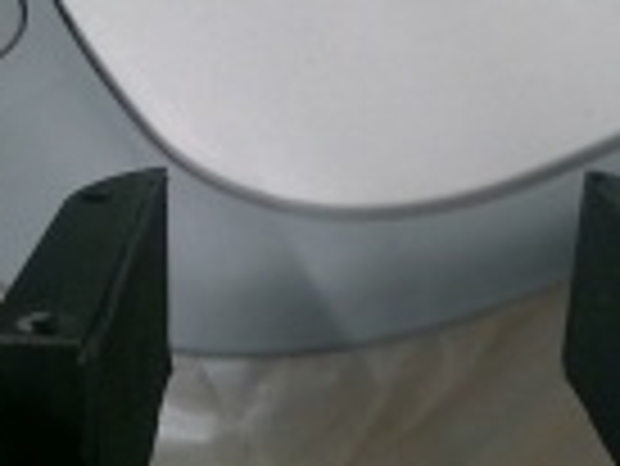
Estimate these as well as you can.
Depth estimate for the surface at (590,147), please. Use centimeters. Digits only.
13.8
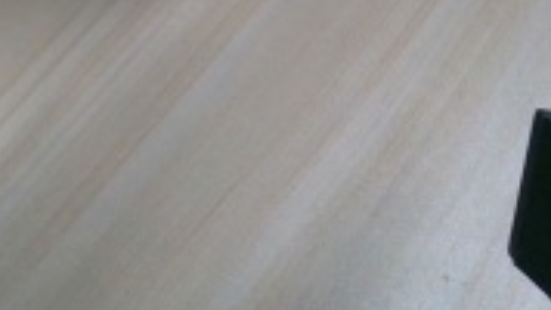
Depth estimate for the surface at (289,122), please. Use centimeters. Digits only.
17.7
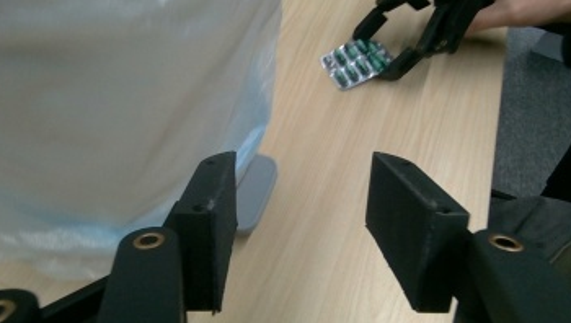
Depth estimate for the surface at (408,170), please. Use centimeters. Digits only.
9.1
